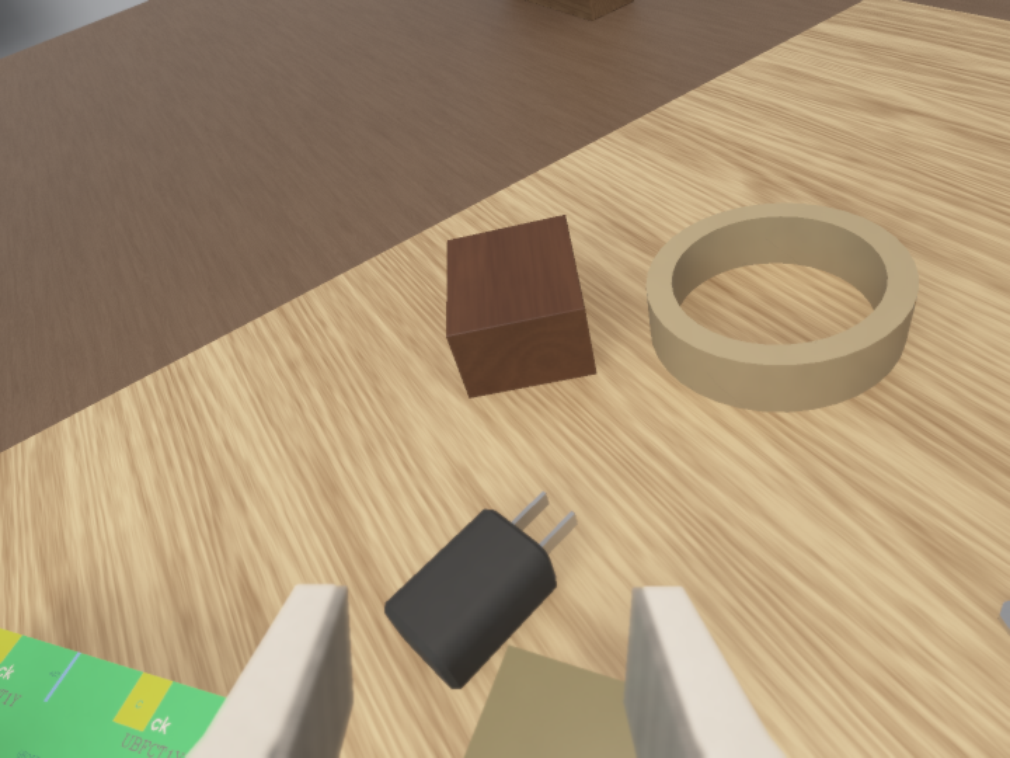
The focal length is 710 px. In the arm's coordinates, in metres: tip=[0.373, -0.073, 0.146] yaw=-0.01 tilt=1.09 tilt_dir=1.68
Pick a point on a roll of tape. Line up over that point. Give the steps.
Roll of tape: pixel (787, 365)
Where the gripper would land if lowered vertically: below the image
Error right in the image ≈ 0.079 m
Error up in the image ≈ 0.129 m
Image right, in the arm's axes = (cos(yaw), sin(yaw)) = (cos(-0.01), sin(-0.01)) = (1.000, -0.010)
Image up, in the arm's axes = (-sin(yaw), cos(yaw)) = (0.010, 1.000)
Move = error right × image right + error up × image up = 0.079 × (1.000, -0.010) + 0.129 × (0.010, 1.000) = (0.080, 0.128) m
Goal = tip + move = (0.373, -0.073) + (0.080, 0.128) = (0.453, 0.055) m
Distance to move = √(0.080² + 0.128²) = 0.151 m
Already lined up (within 0.02 m)? 0.151 ≥ 0.02, so no
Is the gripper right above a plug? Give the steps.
Plug: pixel (477, 591)
Where the gripper would land if lowered vertically: below the image
Error right in the image ≈ -0.027 m
Error up in the image ≈ 0.060 m
Image right, in the arm's axes = (cos(yaw), sin(yaw)) = (cos(-0.01), sin(-0.01)) = (1.000, -0.010)
Image up, in the arm's axes = (-sin(yaw), cos(yaw)) = (0.010, 1.000)
Move = error right × image right + error up × image up = -0.027 × (1.000, -0.010) + 0.060 × (0.010, 1.000) = (-0.026, 0.060) m
Goal = tip + move = (0.373, -0.073) + (-0.026, 0.060) = (0.347, -0.013) m
Distance to move = √((-0.026)² + 0.060²) = 0.065 m
Lined up (within 0.02 m)? 0.065 ≥ 0.02, so no
